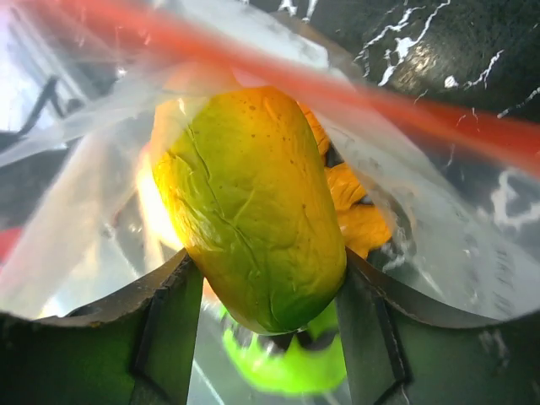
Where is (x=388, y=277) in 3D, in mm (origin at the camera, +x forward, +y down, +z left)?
(101, 22, -35)

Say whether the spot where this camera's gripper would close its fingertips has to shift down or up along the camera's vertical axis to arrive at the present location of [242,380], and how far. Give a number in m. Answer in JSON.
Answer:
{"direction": "down", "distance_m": 0.150}

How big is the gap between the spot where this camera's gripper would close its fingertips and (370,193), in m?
0.077

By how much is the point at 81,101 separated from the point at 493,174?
428 mm

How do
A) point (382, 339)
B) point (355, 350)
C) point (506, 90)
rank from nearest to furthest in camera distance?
1. point (382, 339)
2. point (355, 350)
3. point (506, 90)

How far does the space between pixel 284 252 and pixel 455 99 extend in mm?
125

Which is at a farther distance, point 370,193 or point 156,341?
point 370,193

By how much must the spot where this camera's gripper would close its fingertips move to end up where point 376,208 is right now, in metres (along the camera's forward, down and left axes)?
(0.043, -0.018, -0.062)

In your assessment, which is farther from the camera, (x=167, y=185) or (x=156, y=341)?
(x=167, y=185)

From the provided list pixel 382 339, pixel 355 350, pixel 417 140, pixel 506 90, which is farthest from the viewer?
pixel 417 140

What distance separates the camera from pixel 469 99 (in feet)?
0.525

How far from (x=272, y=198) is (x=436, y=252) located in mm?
126

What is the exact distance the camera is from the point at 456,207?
17.4 centimetres

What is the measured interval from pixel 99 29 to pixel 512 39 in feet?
1.210

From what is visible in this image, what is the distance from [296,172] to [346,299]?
1.92 inches

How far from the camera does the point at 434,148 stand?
6.87 inches

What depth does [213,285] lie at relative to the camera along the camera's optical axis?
117 mm

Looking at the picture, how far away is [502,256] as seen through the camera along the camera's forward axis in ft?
0.547

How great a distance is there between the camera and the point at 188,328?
0.109 meters

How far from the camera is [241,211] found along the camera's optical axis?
0.344 feet

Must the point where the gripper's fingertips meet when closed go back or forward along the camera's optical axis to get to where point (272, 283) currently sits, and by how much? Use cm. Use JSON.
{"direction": "back", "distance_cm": 4.2}

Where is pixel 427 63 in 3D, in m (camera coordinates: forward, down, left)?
(0.167, -0.073, -0.079)

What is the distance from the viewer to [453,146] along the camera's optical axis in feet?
0.554

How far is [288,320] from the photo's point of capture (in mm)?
111

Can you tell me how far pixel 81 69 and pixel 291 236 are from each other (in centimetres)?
40.2

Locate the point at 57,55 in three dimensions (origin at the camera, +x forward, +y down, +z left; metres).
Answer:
(0.416, -0.192, 0.274)

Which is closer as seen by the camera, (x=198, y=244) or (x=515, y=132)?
(x=198, y=244)
